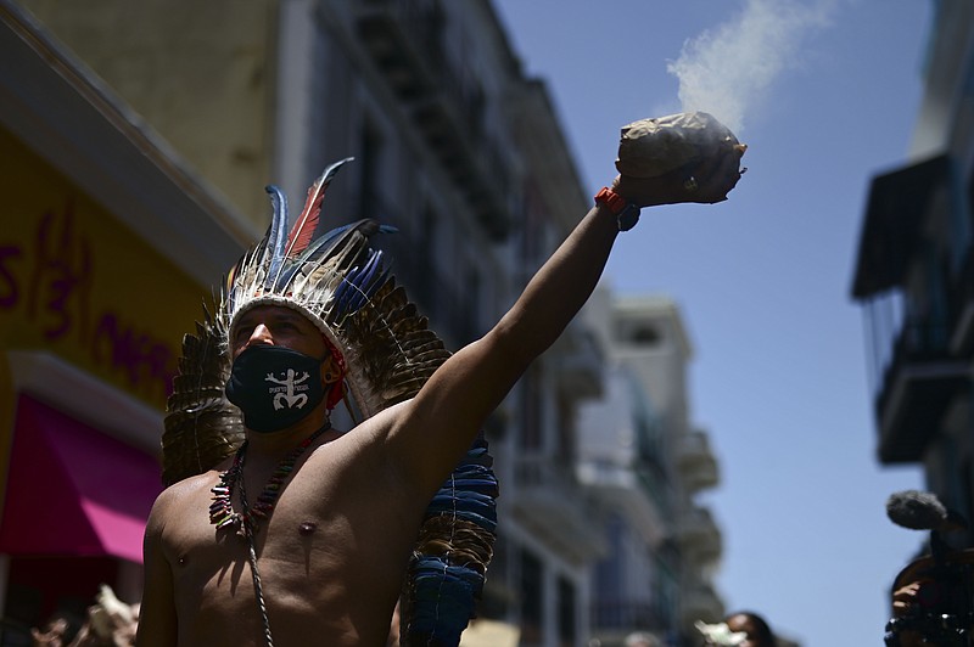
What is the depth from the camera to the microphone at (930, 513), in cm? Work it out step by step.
Opposite edges: (885, 511), (964, 520)
Physical size across the line of sight ≈ 22.1 cm
Size in pixels = sqrt((964 - 885)^2 + (520 - 511)^2) = 80 px
Focal length ≈ 1330 px
Distance from the camera = focal length * physical size / size in pixels = 1330 * 22.1 / 80 = 367.4 cm
